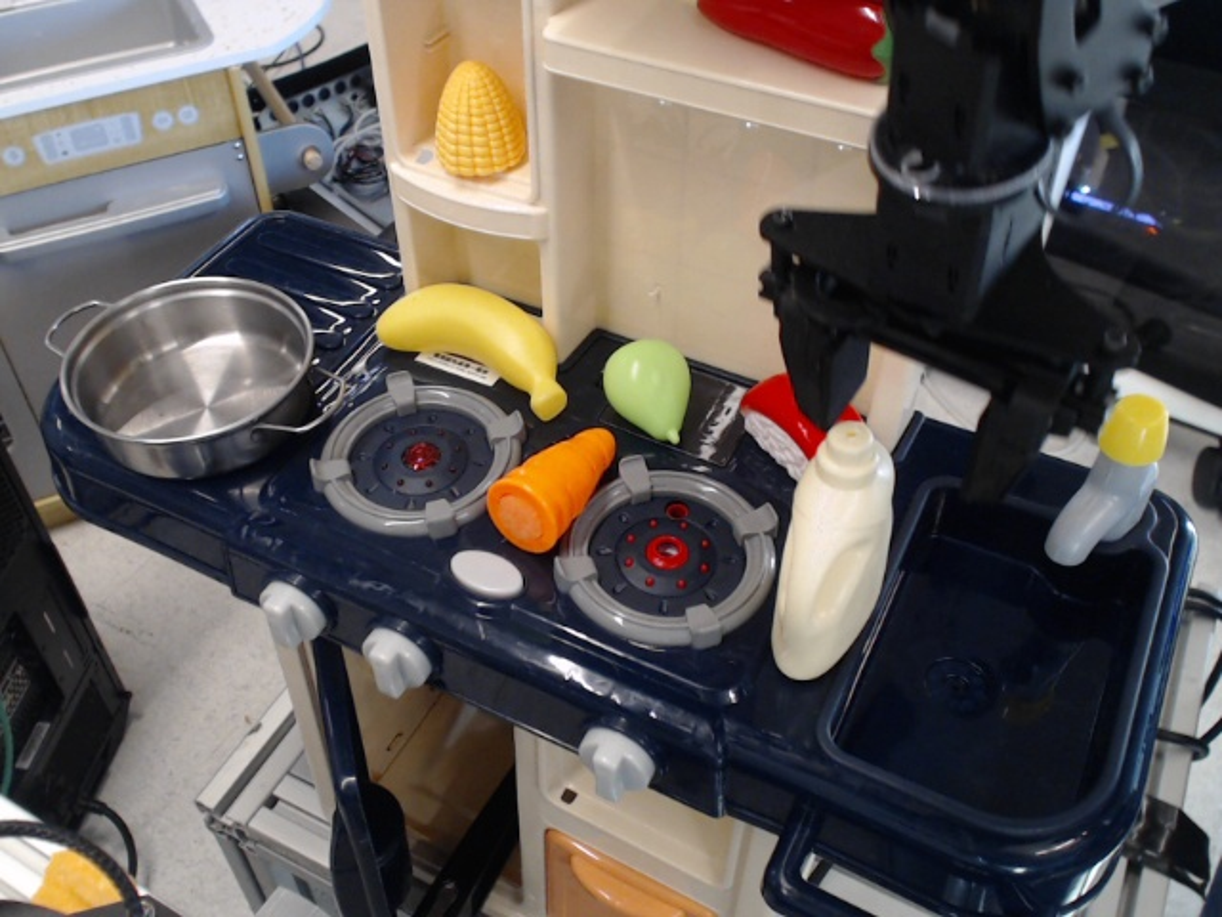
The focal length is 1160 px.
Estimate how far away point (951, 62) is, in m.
0.236
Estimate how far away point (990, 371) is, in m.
0.303
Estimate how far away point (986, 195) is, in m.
0.251
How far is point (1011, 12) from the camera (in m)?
0.232
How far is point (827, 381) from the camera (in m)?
0.338
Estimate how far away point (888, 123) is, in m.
0.262
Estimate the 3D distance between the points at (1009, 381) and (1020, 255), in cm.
3.3
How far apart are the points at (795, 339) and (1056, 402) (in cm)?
7.2
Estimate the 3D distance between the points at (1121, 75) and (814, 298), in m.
0.097
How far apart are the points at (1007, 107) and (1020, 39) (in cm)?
1.6
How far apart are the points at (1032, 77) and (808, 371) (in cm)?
12.0
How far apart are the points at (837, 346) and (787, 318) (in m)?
0.020
